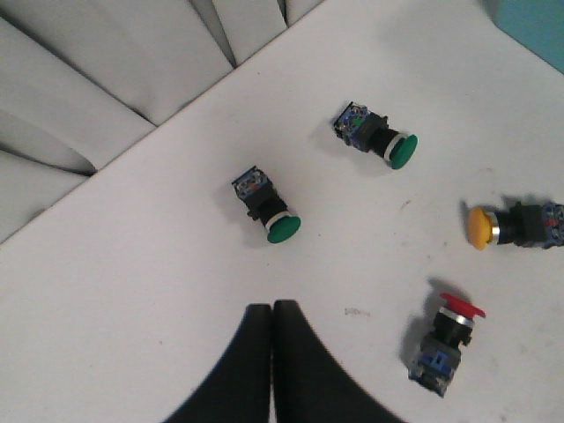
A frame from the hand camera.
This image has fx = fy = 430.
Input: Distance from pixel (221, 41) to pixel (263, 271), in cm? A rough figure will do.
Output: about 24 cm
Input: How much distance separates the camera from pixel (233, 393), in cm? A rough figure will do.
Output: about 7 cm
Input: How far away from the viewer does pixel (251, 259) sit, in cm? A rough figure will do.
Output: about 43 cm
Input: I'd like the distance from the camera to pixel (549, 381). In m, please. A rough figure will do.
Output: about 0.36 m
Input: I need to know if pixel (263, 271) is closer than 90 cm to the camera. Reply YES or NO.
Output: YES
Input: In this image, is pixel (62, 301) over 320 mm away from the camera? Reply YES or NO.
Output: YES
